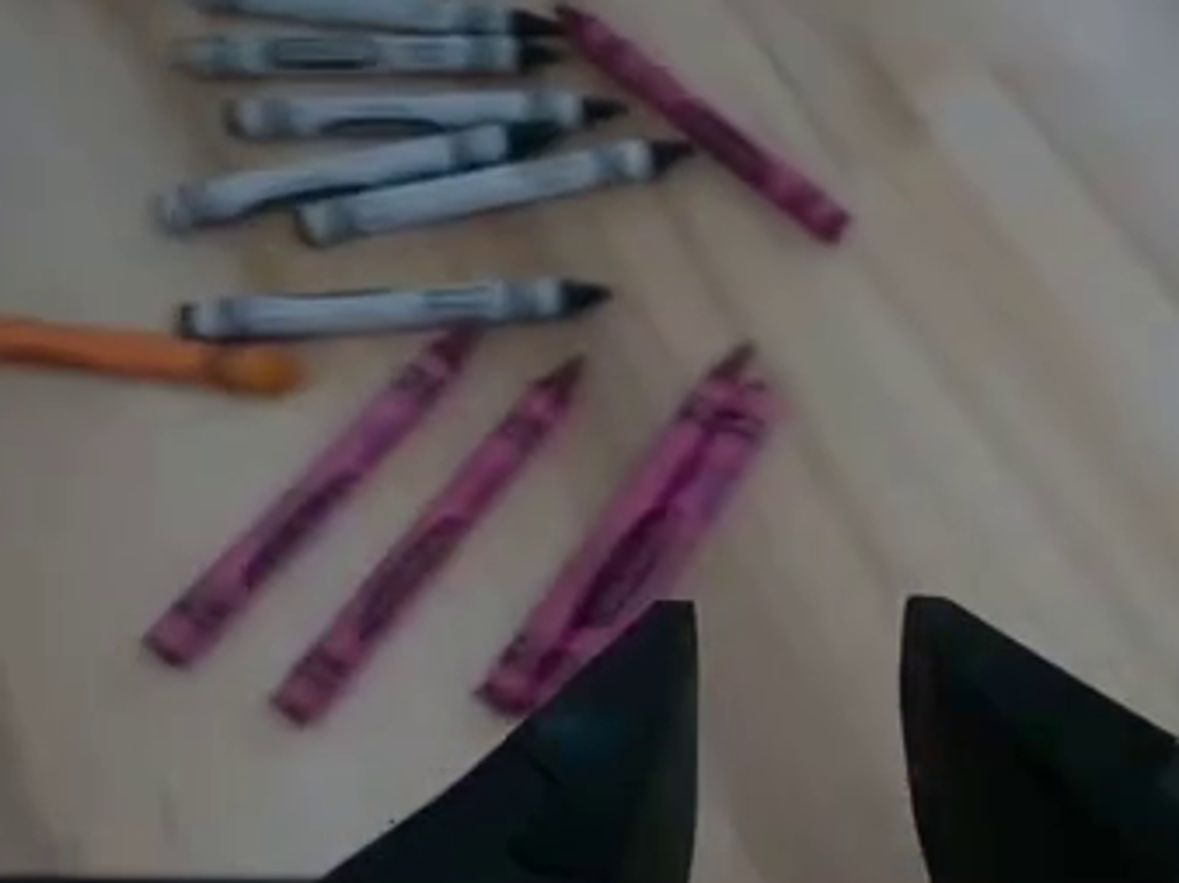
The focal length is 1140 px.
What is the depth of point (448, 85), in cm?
27.4
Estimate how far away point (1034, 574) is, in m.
0.230
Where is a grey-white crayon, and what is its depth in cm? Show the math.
Location: (350, 218)
Endpoints: (303, 229), (692, 148)
Size in pixels = sqrt((692 - 303)**2 + (229 - 148)**2) = 397 px
Actual size ~ 9.0 cm
Distance = focal length * actual size / size in pixels = 1140 * 9.0 / 397 = 25.8 cm
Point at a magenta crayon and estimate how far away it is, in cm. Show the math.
Location: (298, 518)
Endpoints: (162, 656), (476, 333)
Size in pixels = sqrt((476 - 162)**2 + (656 - 333)**2) = 450 px
Actual size ~ 8.9 cm
Distance = focal length * actual size / size in pixels = 1140 * 8.9 / 450 = 22.5 cm
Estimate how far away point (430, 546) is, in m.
0.224
